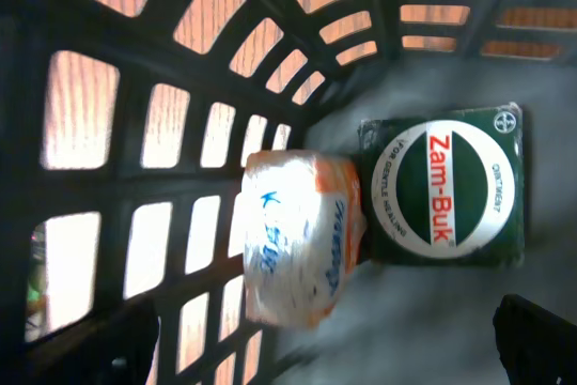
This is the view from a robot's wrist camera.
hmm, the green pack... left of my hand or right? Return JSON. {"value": "right"}
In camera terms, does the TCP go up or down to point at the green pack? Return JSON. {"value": "up"}
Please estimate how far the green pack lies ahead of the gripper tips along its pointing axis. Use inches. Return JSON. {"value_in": 2.8}
